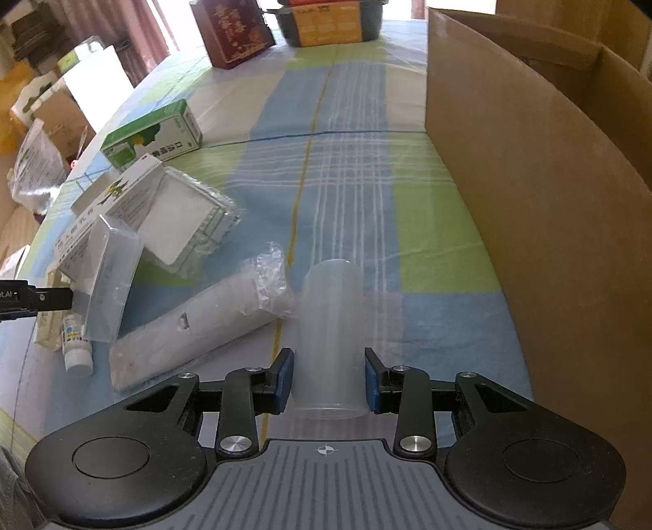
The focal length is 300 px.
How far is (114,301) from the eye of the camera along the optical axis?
180mm

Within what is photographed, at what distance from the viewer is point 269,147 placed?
0.282 m

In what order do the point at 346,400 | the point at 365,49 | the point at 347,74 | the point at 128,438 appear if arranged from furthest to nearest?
the point at 365,49 → the point at 347,74 → the point at 346,400 → the point at 128,438

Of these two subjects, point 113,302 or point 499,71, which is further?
point 113,302

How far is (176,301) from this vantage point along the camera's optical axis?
205mm

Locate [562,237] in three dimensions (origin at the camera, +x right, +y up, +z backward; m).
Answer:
(0.103, 0.014, -0.104)

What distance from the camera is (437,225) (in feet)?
0.687

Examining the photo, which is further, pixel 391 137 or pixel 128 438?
pixel 391 137

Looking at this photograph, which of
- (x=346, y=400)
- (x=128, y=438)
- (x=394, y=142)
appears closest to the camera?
(x=128, y=438)

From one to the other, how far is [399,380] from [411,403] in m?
0.023

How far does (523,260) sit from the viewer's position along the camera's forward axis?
0.145 metres

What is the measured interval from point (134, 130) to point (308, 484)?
1.163 feet

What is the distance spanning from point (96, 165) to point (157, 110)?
176 millimetres

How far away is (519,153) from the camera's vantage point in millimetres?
129

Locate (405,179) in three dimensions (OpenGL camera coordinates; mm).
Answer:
(64, 70, -237)

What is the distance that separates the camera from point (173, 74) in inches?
18.48

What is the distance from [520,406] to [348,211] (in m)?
0.183

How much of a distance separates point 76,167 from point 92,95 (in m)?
0.801

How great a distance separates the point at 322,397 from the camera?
0.109 m

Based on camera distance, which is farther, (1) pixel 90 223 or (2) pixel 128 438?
(1) pixel 90 223

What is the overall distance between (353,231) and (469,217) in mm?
89

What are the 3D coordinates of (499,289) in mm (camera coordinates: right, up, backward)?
(114, -15, -178)

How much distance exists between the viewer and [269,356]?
0.176m
